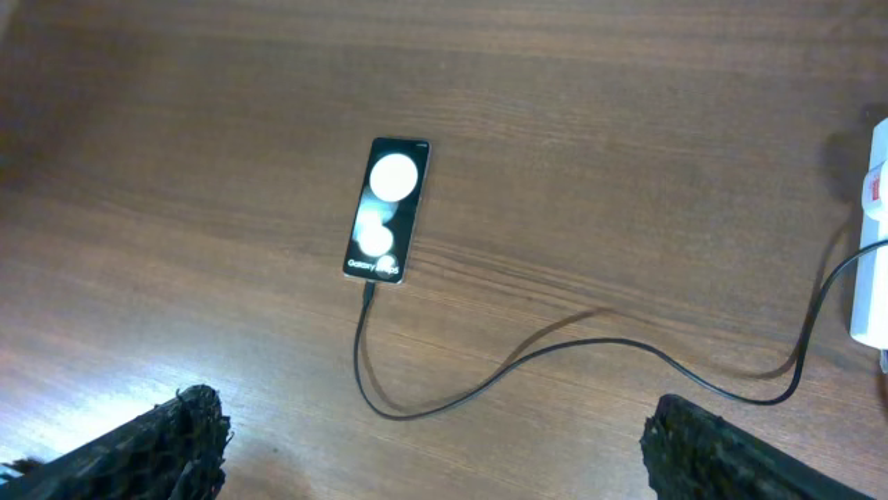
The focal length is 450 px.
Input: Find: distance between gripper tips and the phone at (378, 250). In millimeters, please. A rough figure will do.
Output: 409mm.
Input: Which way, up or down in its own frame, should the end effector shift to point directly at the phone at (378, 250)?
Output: Down.
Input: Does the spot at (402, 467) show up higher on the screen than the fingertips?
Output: No.
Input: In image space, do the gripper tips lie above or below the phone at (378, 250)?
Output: Below.
